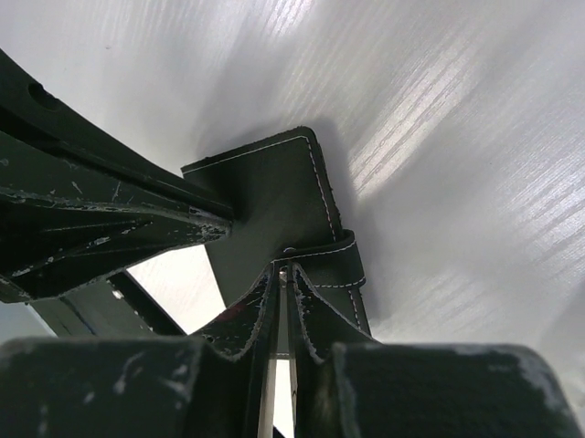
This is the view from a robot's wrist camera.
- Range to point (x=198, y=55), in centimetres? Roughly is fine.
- 16 cm.
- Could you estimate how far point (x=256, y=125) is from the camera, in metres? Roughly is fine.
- 0.16 m.
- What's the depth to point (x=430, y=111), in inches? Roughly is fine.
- 5 in.
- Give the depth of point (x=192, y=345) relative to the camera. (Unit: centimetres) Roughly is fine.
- 3 cm.
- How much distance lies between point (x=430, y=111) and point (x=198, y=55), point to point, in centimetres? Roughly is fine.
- 11 cm.
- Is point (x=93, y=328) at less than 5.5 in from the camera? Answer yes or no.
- No.
